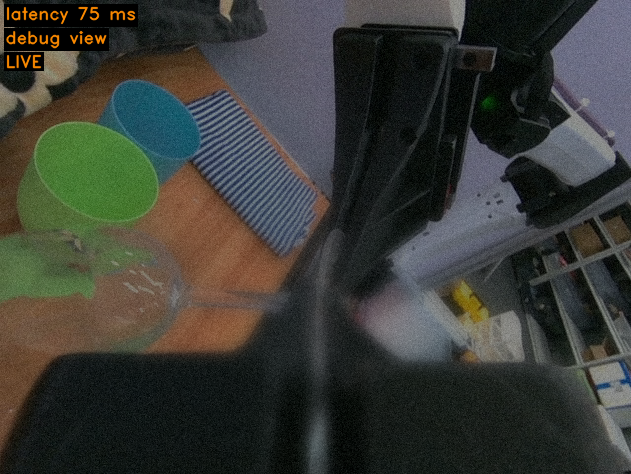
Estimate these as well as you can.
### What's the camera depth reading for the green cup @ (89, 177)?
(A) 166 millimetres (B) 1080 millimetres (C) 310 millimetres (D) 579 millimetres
(C)

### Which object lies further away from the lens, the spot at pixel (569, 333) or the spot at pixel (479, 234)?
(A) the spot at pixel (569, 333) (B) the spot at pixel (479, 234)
(A)

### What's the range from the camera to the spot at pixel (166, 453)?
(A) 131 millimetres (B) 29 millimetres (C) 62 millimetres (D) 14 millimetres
(B)

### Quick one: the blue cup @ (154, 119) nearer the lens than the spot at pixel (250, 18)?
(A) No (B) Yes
(B)

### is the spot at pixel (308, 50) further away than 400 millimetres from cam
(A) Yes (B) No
(A)

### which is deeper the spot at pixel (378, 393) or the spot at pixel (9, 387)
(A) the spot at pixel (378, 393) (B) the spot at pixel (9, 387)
(B)

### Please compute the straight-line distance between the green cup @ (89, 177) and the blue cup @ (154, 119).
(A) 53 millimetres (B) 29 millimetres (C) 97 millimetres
(C)

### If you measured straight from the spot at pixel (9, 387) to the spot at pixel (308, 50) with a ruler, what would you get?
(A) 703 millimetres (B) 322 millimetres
(A)

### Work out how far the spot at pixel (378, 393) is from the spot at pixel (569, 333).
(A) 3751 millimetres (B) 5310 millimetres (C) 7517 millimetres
(B)

